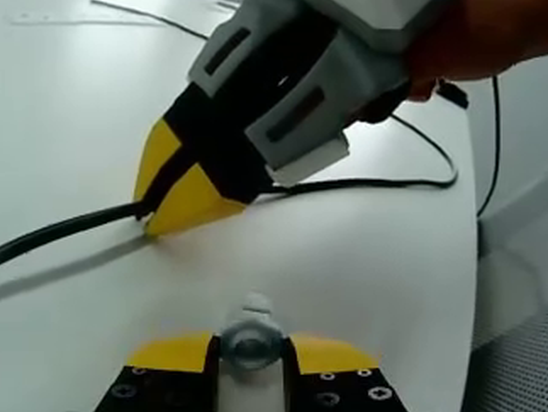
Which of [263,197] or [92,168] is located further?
[263,197]

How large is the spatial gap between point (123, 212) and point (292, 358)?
96 millimetres

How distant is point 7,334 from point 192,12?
2.951ft

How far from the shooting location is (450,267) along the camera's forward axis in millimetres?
258

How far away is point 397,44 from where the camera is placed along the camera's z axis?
0.112 m

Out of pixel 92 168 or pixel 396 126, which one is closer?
pixel 92 168

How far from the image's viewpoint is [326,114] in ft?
0.428

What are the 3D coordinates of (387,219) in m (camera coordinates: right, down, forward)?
(0.092, 0.012, 0.281)

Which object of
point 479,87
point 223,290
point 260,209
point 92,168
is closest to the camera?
point 223,290

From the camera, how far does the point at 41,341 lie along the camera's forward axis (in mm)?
102

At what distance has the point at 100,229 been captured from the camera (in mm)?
157

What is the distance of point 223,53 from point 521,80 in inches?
99.66

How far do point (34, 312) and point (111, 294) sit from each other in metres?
0.033

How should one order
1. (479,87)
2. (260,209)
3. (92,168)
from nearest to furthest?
(92,168) → (260,209) → (479,87)

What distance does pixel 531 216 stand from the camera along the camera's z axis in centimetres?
31.1

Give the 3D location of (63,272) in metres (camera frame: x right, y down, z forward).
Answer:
(-0.087, 0.029, 0.130)

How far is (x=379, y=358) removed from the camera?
16.0 centimetres

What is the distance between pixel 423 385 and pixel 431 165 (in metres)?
0.371

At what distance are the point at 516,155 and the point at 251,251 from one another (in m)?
2.556

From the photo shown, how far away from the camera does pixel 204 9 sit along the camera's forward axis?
92.3 centimetres

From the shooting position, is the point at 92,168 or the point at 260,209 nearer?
the point at 92,168

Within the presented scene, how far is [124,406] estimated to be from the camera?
6.8cm

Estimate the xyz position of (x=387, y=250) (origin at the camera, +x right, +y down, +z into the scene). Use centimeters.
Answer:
(8.0, 3.2, 24.3)
